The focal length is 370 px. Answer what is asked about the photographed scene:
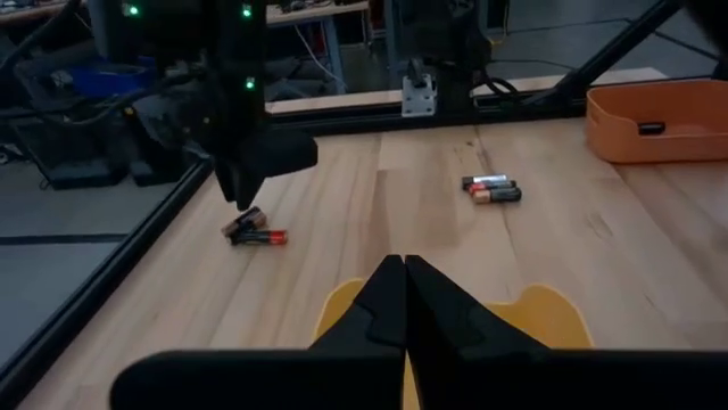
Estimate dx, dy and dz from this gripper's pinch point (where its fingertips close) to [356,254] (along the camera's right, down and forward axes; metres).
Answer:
(-0.020, 0.026, 0.254)

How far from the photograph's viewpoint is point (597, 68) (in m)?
0.498

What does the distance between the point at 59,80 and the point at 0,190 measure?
1031 mm

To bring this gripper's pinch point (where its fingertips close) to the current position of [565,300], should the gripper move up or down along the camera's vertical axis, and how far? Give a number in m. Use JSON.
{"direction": "down", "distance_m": 0.036}

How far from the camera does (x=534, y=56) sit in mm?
3078

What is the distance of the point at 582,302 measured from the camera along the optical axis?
0.285 metres

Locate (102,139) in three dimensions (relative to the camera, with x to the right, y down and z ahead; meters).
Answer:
(-1.693, -0.442, 2.341)

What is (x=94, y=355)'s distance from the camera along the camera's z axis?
0.304 metres

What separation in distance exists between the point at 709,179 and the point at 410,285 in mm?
464

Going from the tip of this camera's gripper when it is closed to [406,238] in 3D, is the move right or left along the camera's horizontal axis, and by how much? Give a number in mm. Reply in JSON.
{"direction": "right", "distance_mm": 30}

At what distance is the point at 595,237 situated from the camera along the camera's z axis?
1.107ft

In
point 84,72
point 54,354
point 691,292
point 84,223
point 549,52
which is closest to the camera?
point 691,292

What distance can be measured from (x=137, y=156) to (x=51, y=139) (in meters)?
0.582

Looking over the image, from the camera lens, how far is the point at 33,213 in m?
2.257

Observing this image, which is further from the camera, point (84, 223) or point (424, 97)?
point (84, 223)

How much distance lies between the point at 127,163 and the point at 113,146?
132 millimetres

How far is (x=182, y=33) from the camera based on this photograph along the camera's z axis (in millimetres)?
281

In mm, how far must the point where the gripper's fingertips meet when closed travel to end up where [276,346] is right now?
217

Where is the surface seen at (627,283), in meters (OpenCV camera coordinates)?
(0.210, 0.060, 0.294)

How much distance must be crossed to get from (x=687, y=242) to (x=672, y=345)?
120 millimetres

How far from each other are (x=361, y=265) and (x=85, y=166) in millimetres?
2800

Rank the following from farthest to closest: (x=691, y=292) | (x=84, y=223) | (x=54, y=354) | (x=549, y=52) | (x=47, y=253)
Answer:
(x=549, y=52)
(x=84, y=223)
(x=47, y=253)
(x=54, y=354)
(x=691, y=292)

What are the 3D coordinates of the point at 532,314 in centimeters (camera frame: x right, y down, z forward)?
(10.9, 7.0, 24.0)

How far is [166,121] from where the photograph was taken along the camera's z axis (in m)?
0.287

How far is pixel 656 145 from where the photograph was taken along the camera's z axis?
396 millimetres

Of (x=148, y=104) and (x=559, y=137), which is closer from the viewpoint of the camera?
(x=148, y=104)

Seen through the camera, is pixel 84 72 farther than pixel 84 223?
Yes
